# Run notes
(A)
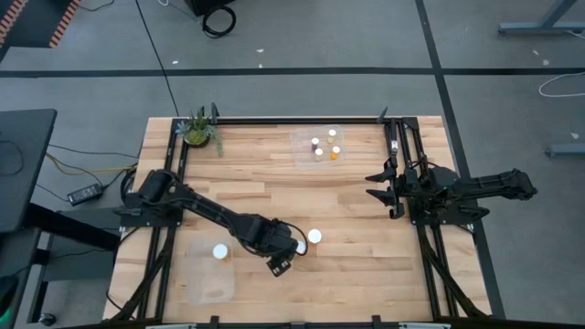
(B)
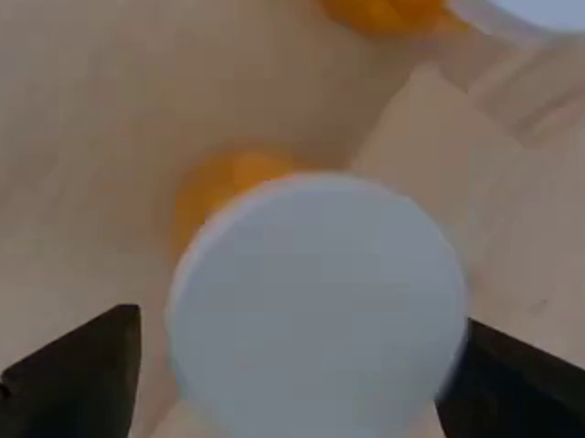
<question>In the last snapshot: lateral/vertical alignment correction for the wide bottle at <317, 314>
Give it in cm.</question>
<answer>Right by 0.1 cm; up by 1.8 cm.</answer>
